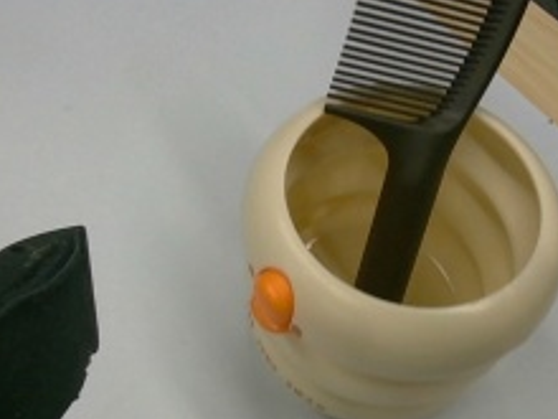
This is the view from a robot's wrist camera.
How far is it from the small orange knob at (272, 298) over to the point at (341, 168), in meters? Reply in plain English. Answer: The estimated distance from the point at (341, 168) to the small orange knob at (272, 298) is 0.078 m.
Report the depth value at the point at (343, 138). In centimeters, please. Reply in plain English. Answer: The point at (343, 138) sits 19.9 cm from the camera.
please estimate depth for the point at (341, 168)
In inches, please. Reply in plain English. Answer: The range from the camera to the point at (341, 168) is 8.5 in.
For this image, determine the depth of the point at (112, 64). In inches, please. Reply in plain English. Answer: The camera sees the point at (112, 64) at a depth of 12.9 in.
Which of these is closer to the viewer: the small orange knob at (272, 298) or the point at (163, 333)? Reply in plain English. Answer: Comparing the small orange knob at (272, 298) with the point at (163, 333), the nearer to the camera is the small orange knob at (272, 298).
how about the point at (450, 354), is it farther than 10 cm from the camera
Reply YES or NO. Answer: YES.
